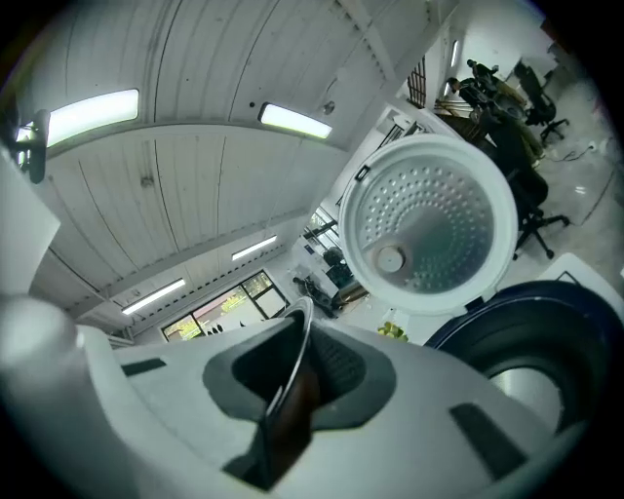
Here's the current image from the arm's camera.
| depth reading for the point at [190, 212] | 171 cm. |
| range to the point at [284, 157] | 213 cm. |
| the point at [380, 193] z-depth | 20 cm. |
